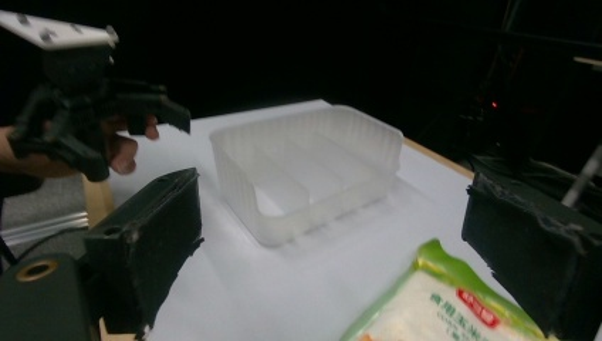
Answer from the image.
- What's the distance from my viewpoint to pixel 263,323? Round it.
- 0.27 meters
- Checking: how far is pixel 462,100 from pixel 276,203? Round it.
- 1.45 meters
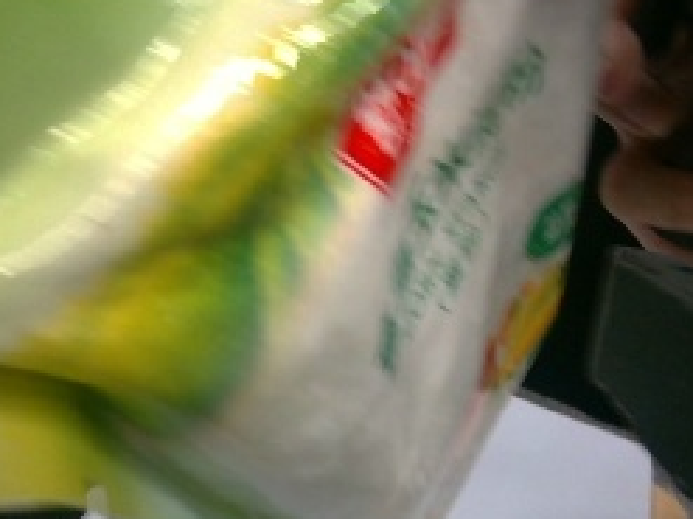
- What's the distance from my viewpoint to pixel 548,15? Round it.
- 0.12 meters
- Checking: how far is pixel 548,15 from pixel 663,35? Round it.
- 0.08 meters
